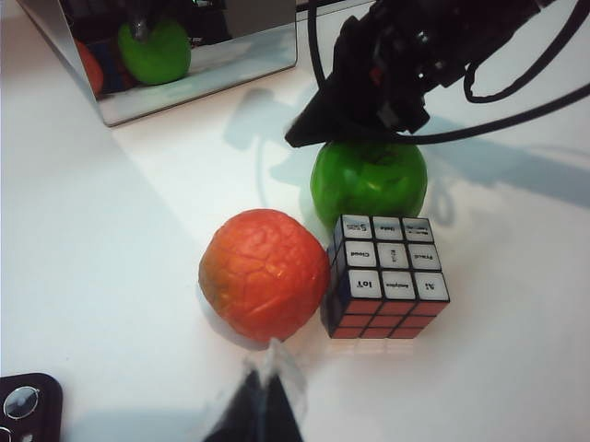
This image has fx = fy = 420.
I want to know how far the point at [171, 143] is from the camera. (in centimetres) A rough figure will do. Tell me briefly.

The estimated depth of the point at [171, 143] from the camera is 34 centimetres.

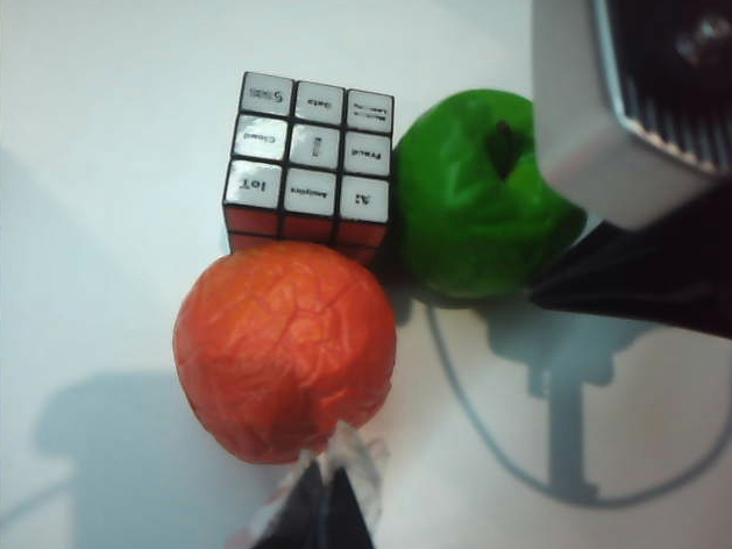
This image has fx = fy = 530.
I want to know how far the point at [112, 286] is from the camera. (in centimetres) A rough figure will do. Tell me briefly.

The estimated depth of the point at [112, 286] from the camera is 21 centimetres.

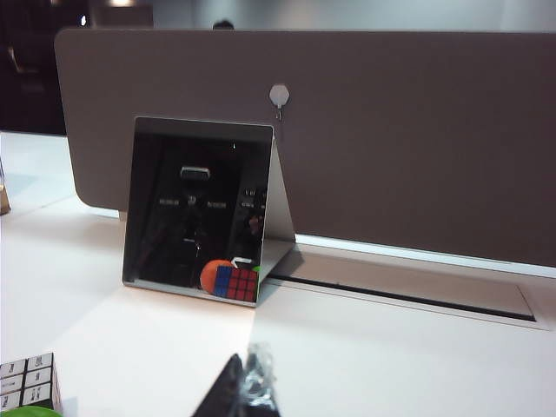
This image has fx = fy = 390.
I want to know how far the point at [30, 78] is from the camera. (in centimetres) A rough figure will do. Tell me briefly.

The estimated depth of the point at [30, 78] from the camera is 220 centimetres.

